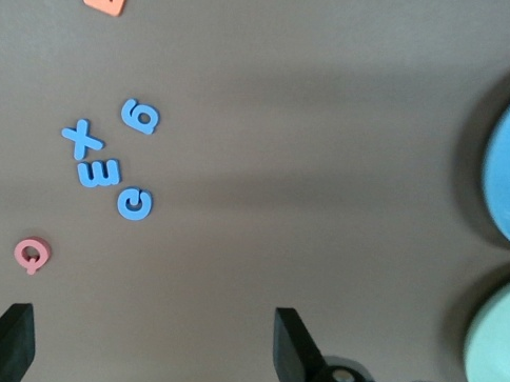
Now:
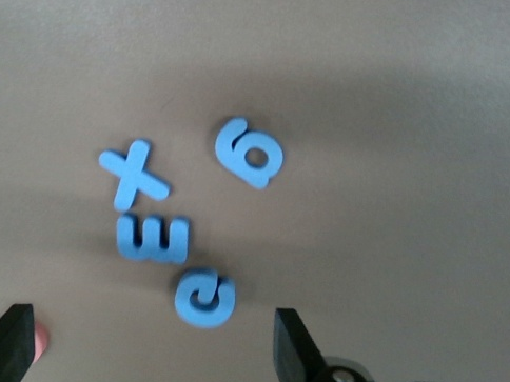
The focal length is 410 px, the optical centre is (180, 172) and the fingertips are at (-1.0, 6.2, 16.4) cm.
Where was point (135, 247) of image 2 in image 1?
[90, 179]
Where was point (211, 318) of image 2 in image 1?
[139, 214]
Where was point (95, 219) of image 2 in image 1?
[64, 167]
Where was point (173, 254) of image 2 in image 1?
[111, 179]
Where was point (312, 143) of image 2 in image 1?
[172, 106]
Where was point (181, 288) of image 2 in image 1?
[120, 199]
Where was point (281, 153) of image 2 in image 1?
[157, 113]
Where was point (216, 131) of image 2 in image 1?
[121, 107]
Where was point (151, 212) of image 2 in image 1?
[95, 158]
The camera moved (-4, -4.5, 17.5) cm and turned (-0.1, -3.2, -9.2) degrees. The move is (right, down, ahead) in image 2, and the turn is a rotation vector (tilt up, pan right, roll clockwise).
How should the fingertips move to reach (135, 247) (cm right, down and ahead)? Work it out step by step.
In image 1: (90, 179)
Lens distortion: small
With the camera's turn undone = (90, 179) rotated by (0.1, 3.2, 9.2) degrees = (114, 166)
Disparity in y = 166 - 247 = -81 px
Pixels from centre = 166 - 172 = -6 px
Depth = (focal length × move down - pixels from centre × move ahead) / disparity = (410 × (-4.5) - (-6) × 17.5) / (-81) = (-1845 - (-105)) / (-81) = -1740 / (-81) = 21.5 cm
Right of the camera = (x - centre x) × depth / focal length = (135 - 180) × 21.5 / 410 = -2.4 cm
Down from the camera = (y - centre y) × depth / focal length = (247 - 172) × 21.5 / 410 = 3.9 cm
From the fingertips = (right, down, depth) - fingertips = (-2.4, 3.9, 21.5) - (-1.0, 6.2, 16.4) = (-1.4, -2.3, 5.1) cm
Is that point where the fingertips would close? no
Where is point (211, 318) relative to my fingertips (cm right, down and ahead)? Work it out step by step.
In image 1: (139, 214)
Lens distortion: small
With the camera's turn undone = (139, 214) rotated by (0.1, 3.2, 9.2) degrees = (156, 208)
Disparity in y = 208 - 318 = -110 px
Pixels from centre = 208 - 172 = 36 px
Depth = (focal length × move down - pixels from centre × move ahead) / disparity = (410 × (-4.5) - 36 × 17.5) / (-110) = (-1845 - 630) / (-110) = -2475 / (-110) = 22.5 cm
Right of the camera = (x - centre x) × depth / focal length = (211 - 180) × 22.5 / 410 = 1.7 cm
Down from the camera = (y - centre y) × depth / focal length = (318 - 172) × 22.5 / 410 = 8.0 cm
From the fingertips = (right, down, depth) - fingertips = (1.7, 8.0, 22.5) - (-1.0, 6.2, 16.4) = (2.7, 1.8, 6.1) cm
Is that point where the fingertips would close? no
